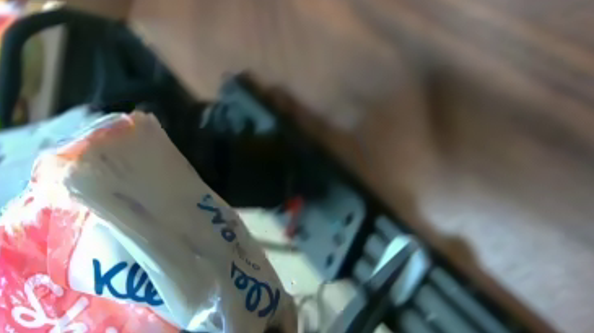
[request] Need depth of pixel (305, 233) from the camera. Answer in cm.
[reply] 39.8 centimeters or so.
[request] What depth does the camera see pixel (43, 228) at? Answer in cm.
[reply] 10.4 centimeters, roughly.
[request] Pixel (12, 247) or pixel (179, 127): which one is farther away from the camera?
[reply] Pixel (179, 127) is more distant.
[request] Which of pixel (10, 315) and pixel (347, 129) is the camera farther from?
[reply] Farther: pixel (347, 129)
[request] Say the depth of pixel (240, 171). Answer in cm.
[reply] Roughly 36.6 centimeters.
